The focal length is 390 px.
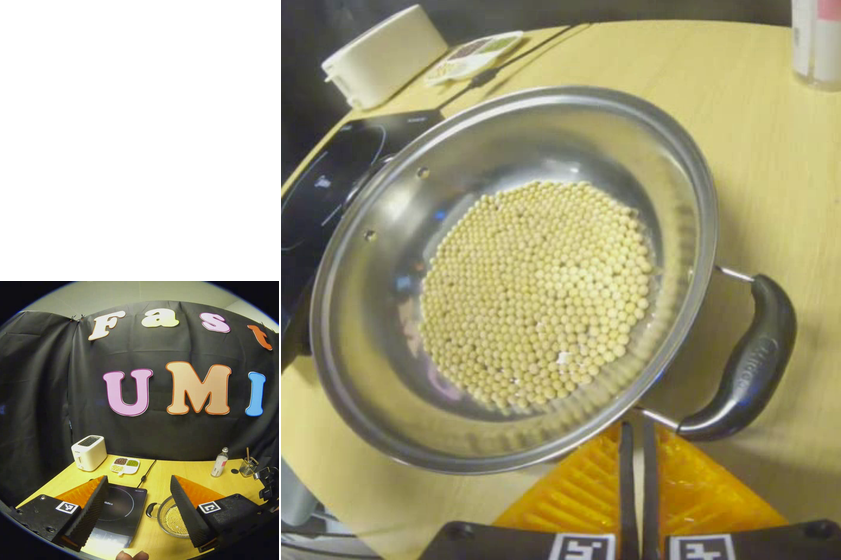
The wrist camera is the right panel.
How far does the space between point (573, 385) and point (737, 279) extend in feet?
0.380

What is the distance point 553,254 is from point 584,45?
1.246 feet

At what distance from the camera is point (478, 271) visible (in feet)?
0.839

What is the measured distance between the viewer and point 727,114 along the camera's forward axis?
0.276 meters

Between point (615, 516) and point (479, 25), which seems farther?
point (479, 25)

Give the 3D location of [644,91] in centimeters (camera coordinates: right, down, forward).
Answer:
(7.4, -21.2, 32.4)

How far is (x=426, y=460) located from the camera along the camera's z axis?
14.8 cm

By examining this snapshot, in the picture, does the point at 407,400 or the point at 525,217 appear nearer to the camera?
the point at 407,400

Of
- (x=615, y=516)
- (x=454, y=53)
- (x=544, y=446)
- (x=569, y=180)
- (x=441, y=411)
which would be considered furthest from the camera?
(x=454, y=53)

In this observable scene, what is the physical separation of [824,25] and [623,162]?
0.250 m

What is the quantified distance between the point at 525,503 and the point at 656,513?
36mm

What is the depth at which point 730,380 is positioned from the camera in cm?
12.6

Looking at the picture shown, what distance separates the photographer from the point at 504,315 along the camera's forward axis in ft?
0.773

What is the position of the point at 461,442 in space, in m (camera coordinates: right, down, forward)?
(-0.054, 0.093, 0.175)

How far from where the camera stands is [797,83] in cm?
27.3

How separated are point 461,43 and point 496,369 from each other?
689 millimetres

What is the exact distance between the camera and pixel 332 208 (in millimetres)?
295

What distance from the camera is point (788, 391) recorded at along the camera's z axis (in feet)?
0.535

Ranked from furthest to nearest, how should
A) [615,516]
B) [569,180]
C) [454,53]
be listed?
[454,53] → [569,180] → [615,516]

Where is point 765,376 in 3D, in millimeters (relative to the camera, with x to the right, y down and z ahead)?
(73, 41, 119)

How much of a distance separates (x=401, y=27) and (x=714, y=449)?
725mm

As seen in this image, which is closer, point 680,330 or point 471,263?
point 680,330

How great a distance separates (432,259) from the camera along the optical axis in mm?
275
